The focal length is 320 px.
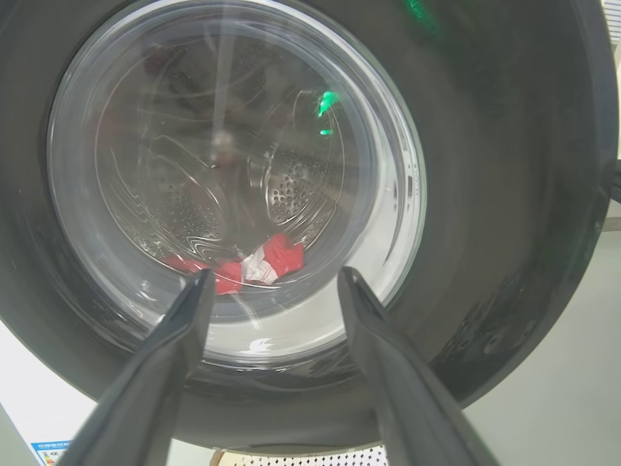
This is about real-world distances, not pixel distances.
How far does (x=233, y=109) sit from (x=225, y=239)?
0.512 feet

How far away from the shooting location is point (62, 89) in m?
0.252

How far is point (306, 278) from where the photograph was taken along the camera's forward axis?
0.394m

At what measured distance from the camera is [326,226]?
0.385 metres

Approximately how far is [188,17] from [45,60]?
0.396 ft

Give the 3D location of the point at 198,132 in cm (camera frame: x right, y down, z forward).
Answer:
(-12.1, -10.9, 33.4)

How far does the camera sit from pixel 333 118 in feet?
1.076

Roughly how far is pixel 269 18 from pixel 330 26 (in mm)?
53

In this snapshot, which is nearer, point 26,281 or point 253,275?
point 26,281

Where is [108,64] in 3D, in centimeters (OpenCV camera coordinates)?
(-17.2, -14.5, 25.3)

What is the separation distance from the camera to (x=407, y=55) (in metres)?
0.266

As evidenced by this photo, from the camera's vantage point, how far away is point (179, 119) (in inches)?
12.64

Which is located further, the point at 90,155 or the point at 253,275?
the point at 253,275

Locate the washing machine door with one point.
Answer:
(508, 193)

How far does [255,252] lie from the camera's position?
406 millimetres

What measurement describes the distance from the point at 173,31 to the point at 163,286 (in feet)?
0.852

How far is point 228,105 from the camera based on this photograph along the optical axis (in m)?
0.323

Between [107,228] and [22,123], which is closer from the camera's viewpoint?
[22,123]
